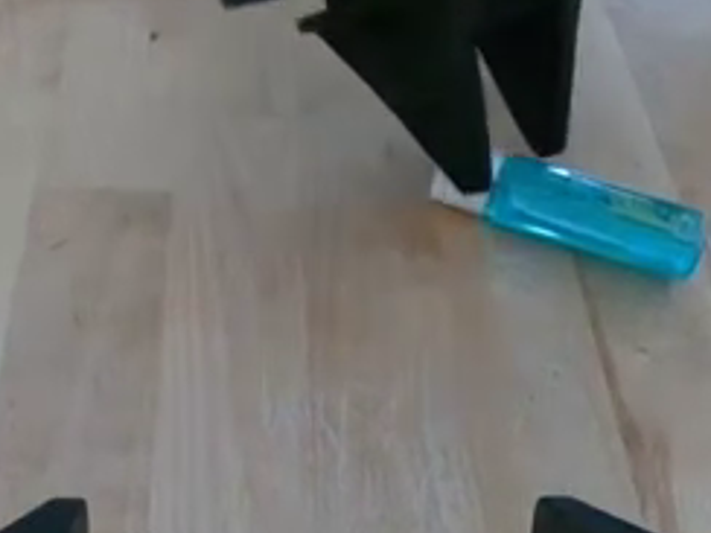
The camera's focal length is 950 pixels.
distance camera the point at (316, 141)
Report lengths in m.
0.359 meters.
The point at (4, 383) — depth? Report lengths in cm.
26.3 centimeters.
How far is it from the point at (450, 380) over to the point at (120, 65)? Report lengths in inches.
7.2 inches.
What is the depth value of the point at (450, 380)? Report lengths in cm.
29.2 centimeters.
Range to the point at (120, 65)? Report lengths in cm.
37.1 centimeters.
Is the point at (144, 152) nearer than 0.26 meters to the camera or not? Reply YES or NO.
NO.
